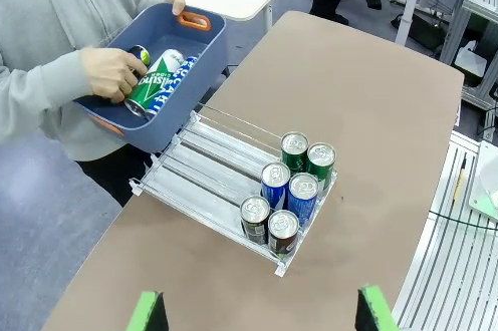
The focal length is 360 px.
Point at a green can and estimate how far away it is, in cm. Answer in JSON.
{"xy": [293, 142], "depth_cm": 65.6}
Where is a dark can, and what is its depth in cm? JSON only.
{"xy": [284, 223], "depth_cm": 59.8}
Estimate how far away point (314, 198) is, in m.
0.613
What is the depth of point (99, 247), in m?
0.716
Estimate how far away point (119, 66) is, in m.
0.550
